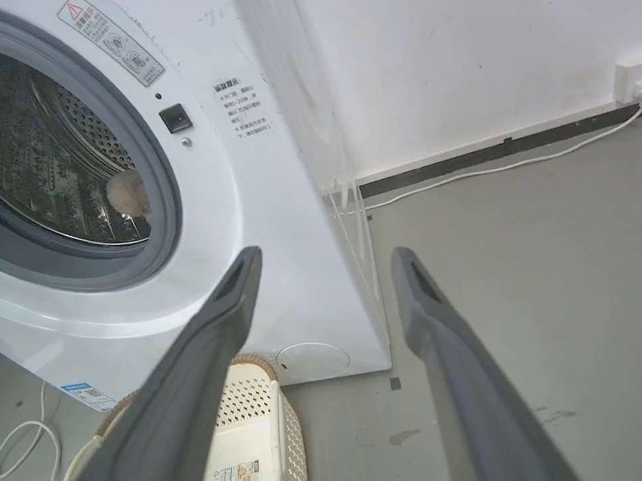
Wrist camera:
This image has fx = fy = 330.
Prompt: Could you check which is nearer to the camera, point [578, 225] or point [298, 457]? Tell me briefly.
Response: Point [298, 457] is nearer the lens.

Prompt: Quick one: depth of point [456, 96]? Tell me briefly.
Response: It's about 759 mm away.

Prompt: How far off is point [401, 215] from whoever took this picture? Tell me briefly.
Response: 841 mm from the camera.

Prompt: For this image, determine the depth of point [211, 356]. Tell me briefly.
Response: Close to 71 mm.

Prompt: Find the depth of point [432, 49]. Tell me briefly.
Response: The depth is 697 mm.

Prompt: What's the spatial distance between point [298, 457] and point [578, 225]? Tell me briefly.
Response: approx 650 mm

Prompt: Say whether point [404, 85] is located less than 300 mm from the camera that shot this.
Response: no

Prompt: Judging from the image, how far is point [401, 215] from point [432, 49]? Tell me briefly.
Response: Around 379 mm.

